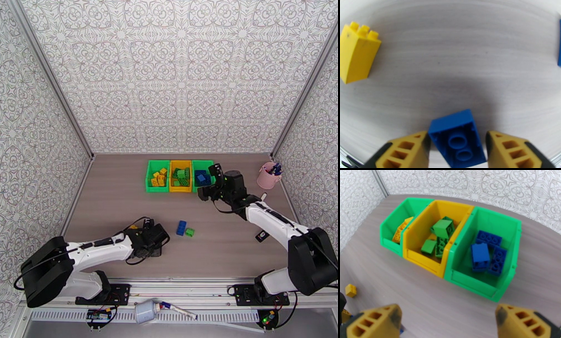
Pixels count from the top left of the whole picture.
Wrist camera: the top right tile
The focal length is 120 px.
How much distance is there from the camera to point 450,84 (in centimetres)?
8.7

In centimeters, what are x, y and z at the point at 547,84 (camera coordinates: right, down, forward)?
(9.6, 0.4, 9.0)

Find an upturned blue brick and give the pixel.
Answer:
(454, 128)

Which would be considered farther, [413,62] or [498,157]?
[413,62]

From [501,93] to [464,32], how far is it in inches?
2.24

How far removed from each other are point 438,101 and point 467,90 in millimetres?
24

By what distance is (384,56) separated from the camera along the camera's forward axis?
0.082 metres

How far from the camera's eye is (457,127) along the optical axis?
0.080 meters

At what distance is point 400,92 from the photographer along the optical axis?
0.286 feet

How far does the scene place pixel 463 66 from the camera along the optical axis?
0.280 feet

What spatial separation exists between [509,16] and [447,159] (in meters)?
0.128

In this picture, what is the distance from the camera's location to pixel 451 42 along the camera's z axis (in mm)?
82

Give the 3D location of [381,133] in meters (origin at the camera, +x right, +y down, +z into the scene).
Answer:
(-0.081, 0.058, 0.094)

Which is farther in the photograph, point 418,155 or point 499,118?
point 499,118

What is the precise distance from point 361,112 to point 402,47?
0.293 ft

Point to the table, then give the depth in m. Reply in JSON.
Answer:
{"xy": [450, 55], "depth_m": 0.084}

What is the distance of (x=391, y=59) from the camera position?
3.26 inches

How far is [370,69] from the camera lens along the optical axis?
8.3cm
